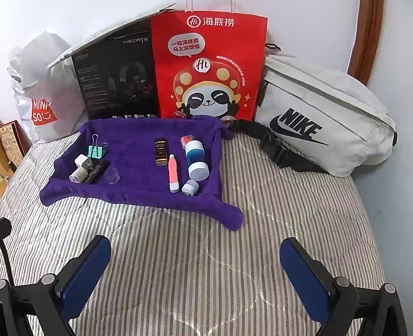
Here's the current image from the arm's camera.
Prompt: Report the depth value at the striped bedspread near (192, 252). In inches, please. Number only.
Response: 10.7

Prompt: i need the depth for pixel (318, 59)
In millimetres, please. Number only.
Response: 428

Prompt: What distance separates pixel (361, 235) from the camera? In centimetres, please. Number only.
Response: 28.5

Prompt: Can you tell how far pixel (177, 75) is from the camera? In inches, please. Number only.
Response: 15.5

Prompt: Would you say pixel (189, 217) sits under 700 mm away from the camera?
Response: yes

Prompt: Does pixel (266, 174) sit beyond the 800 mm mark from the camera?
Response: no

